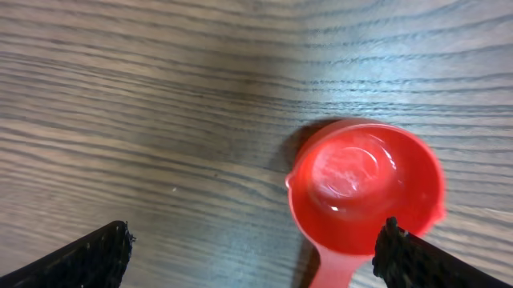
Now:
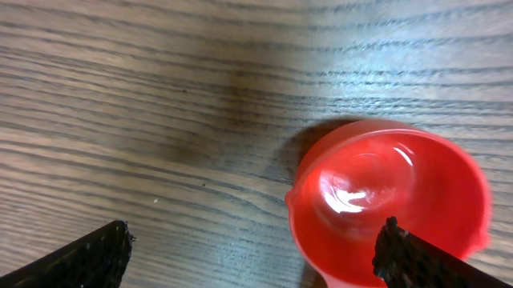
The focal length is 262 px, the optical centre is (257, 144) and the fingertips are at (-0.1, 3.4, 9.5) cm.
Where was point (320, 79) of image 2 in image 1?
[313, 87]
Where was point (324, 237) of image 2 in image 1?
[317, 217]
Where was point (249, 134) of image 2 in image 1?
[255, 131]
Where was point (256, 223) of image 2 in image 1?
[260, 208]
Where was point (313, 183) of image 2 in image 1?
[307, 171]
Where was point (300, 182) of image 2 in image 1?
[297, 168]
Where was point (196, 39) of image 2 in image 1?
[212, 54]
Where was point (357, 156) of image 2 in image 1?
[344, 149]
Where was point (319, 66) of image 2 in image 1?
[312, 76]
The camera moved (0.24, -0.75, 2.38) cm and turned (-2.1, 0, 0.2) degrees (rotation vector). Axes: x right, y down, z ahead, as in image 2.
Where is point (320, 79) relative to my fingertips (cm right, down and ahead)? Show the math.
Same point in image 1: (313, 87)
Lens distortion: small
Corrected for the turn = (313, 87) rotated by (2.1, 0, -0.2) degrees = (313, 77)
Parallax in x = 313 - 320 = -7 px, too small to triangulate
Depth ≈ 11.2 cm
Right of the camera = (x - centre x) · depth / focal length = (320 - 257) · 11.2 / 262 = 2.7 cm
Down from the camera = (y - centre y) · depth / focal length = (79 - 144) · 11.2 / 262 = -2.8 cm
From the fingertips = (right, down, depth) - fingertips = (2.7, -2.8, 11.2) - (-0.1, 3.4, 9.5) = (2.8, -6.2, 1.7) cm
Is that point where the fingertips would close? no
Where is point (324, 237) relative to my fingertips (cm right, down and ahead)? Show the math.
Same point in image 1: (317, 217)
Lens distortion: small
Corrected for the turn = (317, 217) rotated by (2.1, 0, -0.2) degrees = (317, 207)
Parallax in y = 207 - 237 = -30 px
Pixels from centre = 207 - 144 = 63 px
Depth = (focal length · move down - pixels from centre · move ahead) / parallax = (262 · (-0.75) - 63 · 2.38) / (-30) = (-196.5 - 149.94) / (-30) = -346.44 / (-30) = 11.5 cm
Right of the camera = (x - centre x) · depth / focal length = (324 - 257) · 11.5 / 262 = 2.9 cm
Down from the camera = (y - centre y) · depth / focal length = (237 - 144) · 11.5 / 262 = 4.1 cm
From the fingertips = (right, down, depth) - fingertips = (2.9, 4.1, 11.5) - (-0.1, 3.4, 9.5) = (3.0, 0.7, 2.0) cm
Is that point where the fingertips would close? maybe
